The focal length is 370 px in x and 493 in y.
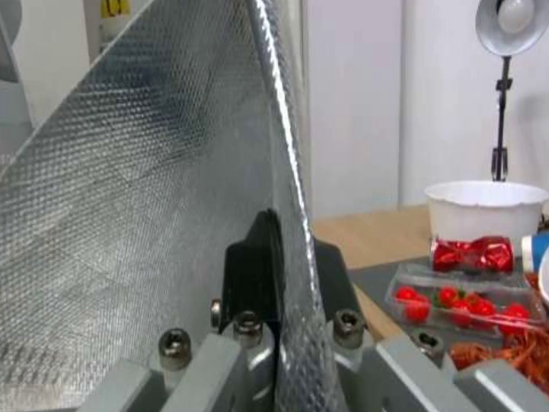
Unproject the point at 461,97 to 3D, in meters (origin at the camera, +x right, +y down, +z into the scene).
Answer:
(0.592, -0.260, 1.228)

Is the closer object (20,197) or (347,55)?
(20,197)

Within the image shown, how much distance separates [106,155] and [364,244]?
29.21 inches

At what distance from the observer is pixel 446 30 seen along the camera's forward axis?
126.0cm

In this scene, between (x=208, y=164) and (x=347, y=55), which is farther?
(x=347, y=55)

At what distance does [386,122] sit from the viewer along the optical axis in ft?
4.878

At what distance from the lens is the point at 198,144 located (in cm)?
17.4

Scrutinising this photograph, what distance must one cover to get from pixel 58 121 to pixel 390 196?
4.937ft

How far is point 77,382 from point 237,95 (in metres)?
0.127

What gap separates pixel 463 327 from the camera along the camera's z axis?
53.0 cm

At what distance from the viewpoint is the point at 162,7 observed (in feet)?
0.477

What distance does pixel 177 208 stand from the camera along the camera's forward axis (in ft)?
0.590

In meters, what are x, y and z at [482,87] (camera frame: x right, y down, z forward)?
(0.615, -0.264, 1.149)

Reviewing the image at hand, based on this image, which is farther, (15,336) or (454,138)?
(454,138)

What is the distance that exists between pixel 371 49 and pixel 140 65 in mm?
1394

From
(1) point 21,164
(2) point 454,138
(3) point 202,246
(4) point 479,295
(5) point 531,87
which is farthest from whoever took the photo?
(2) point 454,138

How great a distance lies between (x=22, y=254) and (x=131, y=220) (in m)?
0.047

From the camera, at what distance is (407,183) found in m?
1.538

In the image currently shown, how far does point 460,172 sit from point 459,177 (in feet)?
0.044

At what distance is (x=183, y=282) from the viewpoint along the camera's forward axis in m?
0.181

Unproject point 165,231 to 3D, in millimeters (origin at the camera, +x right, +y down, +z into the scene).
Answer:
(-54, 10, 180)

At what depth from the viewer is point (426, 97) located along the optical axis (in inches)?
54.43

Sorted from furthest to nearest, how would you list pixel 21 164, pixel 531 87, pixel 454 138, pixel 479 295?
pixel 454 138
pixel 531 87
pixel 479 295
pixel 21 164
